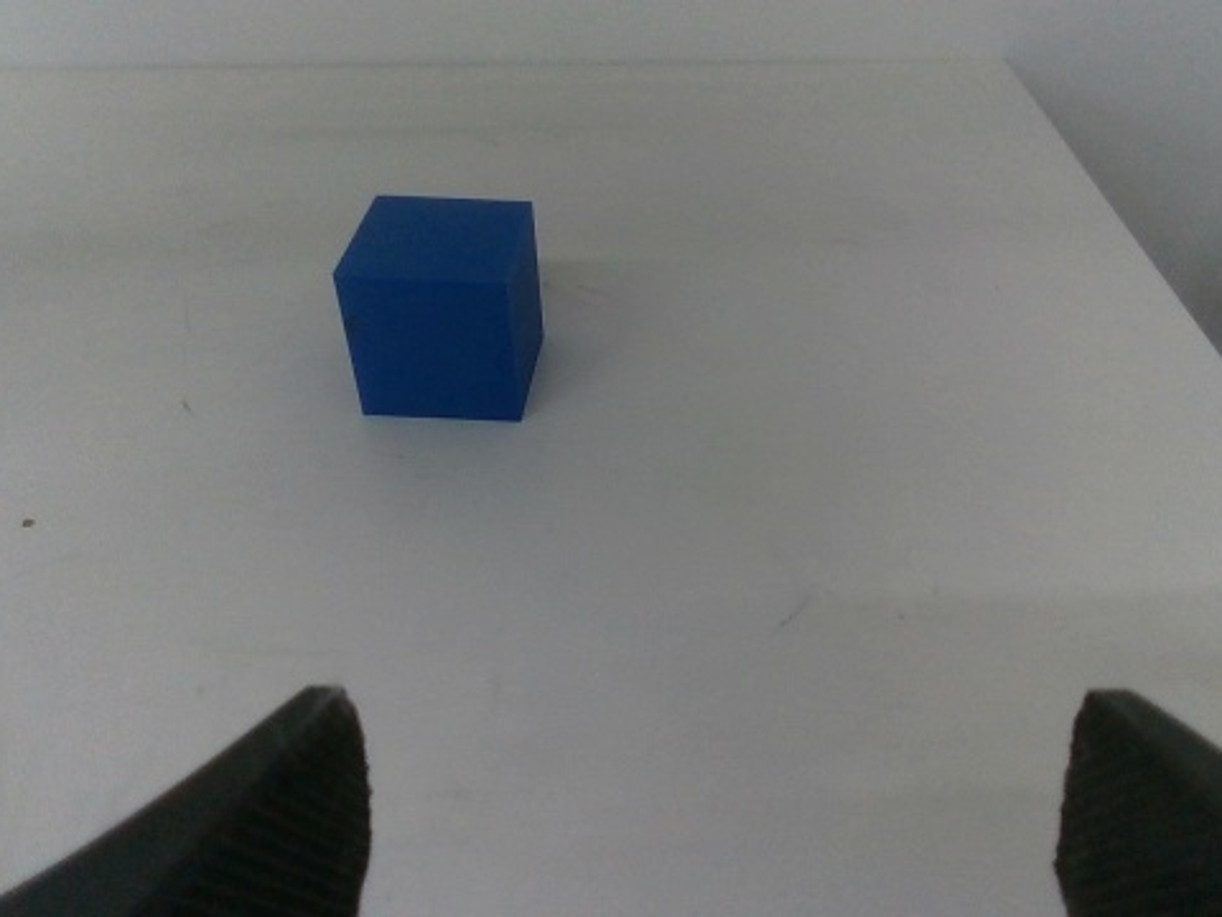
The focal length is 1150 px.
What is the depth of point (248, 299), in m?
0.427
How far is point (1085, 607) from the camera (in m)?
0.304
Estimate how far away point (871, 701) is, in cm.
28.0
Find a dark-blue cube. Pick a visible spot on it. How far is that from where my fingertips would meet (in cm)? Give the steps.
Where the fingertips would meet: at (713, 775), depth ≈ 11.9 cm
Dark-blue cube: at (436, 309), depth ≈ 34.1 cm
Forward = object depth - fingertip depth = 34.1 - 11.9 = 22.2 cm
Right of the fingertips ≈ -6.8 cm
Down from the fingertips ≈ -7.8 cm
Straight-line distance = √(forward² + right² + down²) = √(22.2² + (-6.8)² + (-7.8)²) = 24.5 cm
